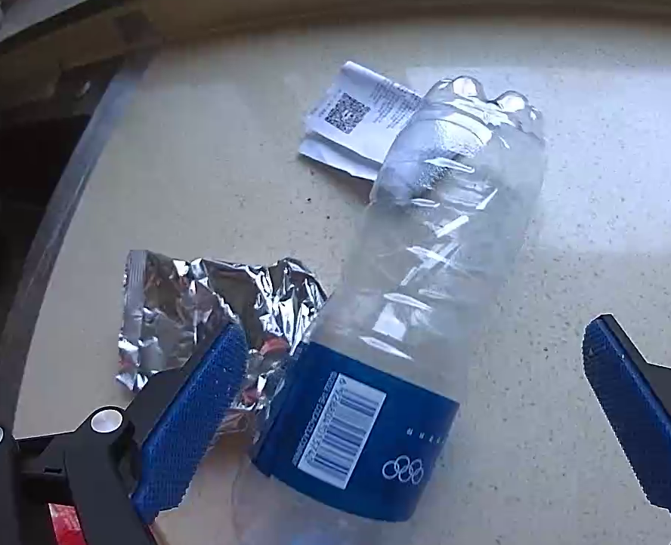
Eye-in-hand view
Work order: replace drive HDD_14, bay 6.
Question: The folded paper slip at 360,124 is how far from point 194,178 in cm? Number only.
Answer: 11.2

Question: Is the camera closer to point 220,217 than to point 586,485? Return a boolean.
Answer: False

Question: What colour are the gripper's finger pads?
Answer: Blue

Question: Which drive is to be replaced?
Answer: HDD_14

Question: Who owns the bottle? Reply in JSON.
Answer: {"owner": null, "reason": "can't tell from the photo"}

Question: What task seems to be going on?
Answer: Picking up litter with a gripper

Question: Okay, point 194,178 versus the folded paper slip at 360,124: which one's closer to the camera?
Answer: folded paper slip at 360,124

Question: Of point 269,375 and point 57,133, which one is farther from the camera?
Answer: point 57,133

